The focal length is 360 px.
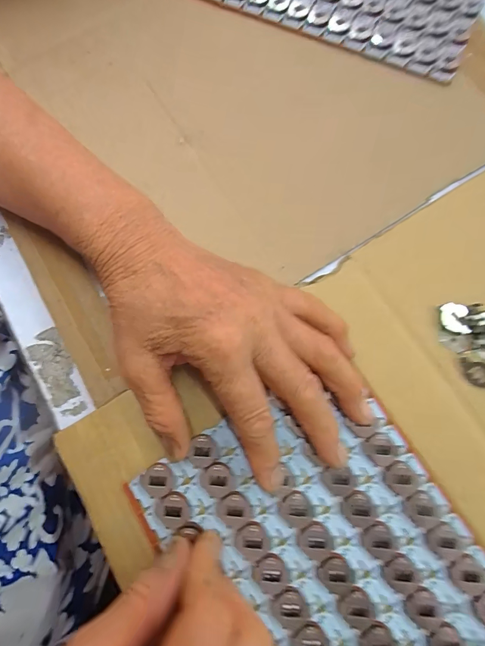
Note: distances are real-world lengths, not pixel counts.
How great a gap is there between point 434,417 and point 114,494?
0.651 feet

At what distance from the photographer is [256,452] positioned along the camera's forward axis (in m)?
0.20

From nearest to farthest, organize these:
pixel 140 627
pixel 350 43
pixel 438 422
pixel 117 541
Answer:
pixel 140 627
pixel 117 541
pixel 438 422
pixel 350 43

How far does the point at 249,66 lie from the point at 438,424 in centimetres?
30.3

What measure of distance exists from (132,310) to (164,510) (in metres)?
0.12

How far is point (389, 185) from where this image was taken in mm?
399

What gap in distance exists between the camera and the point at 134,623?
7.10 inches

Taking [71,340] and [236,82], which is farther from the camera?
[236,82]

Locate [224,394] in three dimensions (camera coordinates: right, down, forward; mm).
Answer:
(-11, 34, 186)

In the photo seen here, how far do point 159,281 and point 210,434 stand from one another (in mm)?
100

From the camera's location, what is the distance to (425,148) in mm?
348

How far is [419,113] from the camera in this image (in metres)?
0.31

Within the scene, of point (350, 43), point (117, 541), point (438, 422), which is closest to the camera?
point (117, 541)

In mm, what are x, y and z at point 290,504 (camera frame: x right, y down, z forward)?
(25, 101, 225)

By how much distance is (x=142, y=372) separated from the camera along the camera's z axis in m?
0.19

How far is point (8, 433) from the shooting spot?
0.23m

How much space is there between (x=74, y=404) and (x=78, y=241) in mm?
106

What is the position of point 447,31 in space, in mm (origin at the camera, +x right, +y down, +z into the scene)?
(165, -239, 279)

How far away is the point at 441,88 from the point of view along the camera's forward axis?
28.4 cm

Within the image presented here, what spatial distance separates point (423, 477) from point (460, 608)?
0.06 metres

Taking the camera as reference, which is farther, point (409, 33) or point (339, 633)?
point (409, 33)

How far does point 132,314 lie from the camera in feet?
0.60

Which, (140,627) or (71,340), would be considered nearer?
(140,627)
